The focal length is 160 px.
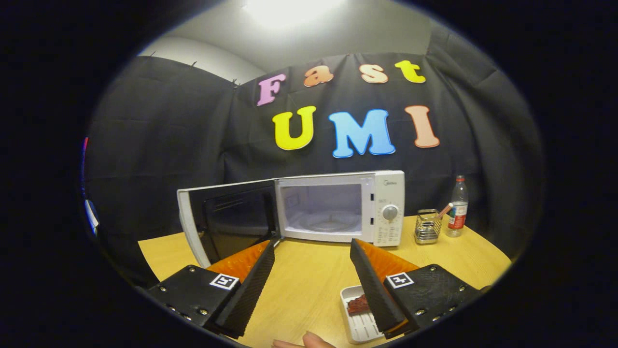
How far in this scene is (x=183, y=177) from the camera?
0.767 meters

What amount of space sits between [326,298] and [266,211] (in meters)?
0.307

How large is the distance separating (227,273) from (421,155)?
0.891 m

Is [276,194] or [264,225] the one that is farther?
[276,194]

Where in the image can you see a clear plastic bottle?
(457,207)

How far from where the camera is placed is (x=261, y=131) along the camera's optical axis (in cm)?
101.3

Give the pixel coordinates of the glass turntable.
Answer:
(330, 222)

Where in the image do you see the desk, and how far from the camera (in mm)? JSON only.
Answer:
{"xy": [309, 275], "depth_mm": 297}

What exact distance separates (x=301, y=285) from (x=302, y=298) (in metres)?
0.045

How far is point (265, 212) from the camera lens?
1.382 ft

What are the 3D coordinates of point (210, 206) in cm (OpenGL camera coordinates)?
(-18.6, -5.3, -23.7)

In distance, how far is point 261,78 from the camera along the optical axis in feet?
3.471

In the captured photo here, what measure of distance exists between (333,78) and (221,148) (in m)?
0.998

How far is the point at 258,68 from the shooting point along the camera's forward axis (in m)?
1.830

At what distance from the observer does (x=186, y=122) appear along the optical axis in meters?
0.758

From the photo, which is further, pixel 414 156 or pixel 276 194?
pixel 414 156

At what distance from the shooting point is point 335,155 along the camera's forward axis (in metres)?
0.840

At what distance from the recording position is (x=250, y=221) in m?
0.352

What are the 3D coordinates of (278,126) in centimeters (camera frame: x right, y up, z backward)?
(-23.5, 40.8, -97.4)

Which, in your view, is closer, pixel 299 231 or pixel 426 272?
pixel 426 272

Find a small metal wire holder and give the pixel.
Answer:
[428, 226]
